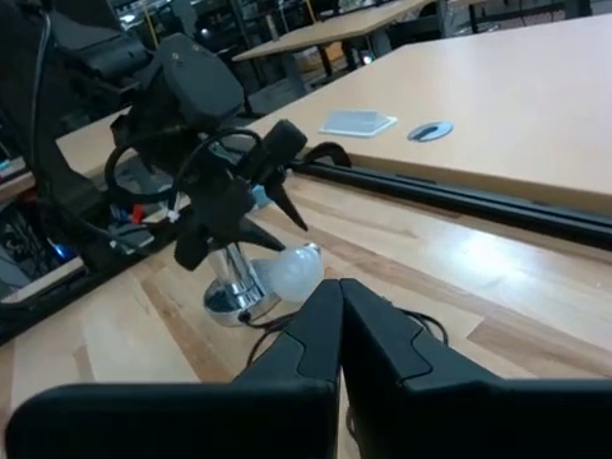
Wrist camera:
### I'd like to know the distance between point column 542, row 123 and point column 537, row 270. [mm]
329

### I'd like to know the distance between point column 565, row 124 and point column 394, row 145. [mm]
252

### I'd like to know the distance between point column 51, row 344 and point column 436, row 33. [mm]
3319

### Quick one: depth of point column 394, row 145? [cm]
70.6

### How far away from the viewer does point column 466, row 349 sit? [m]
0.325

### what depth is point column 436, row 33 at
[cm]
311.4

